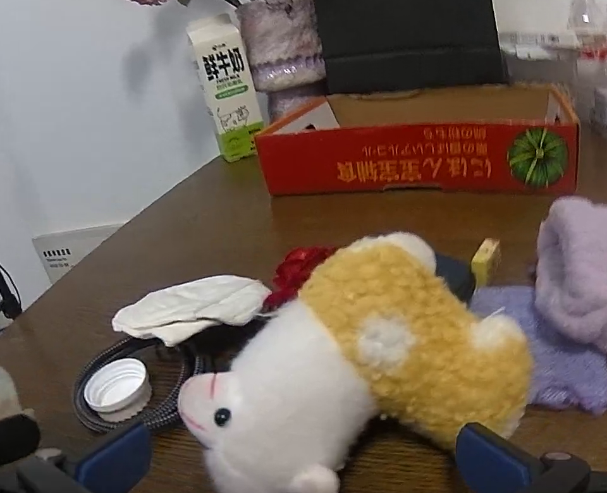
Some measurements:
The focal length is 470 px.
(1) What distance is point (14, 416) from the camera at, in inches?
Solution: Around 6.4 inches
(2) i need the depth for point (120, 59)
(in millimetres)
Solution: Around 887 millimetres
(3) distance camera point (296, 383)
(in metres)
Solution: Around 0.154 metres
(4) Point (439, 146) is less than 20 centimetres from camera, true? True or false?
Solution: False
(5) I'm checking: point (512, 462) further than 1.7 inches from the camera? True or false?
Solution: True
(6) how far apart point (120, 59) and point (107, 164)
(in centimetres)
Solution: Around 25.7 centimetres
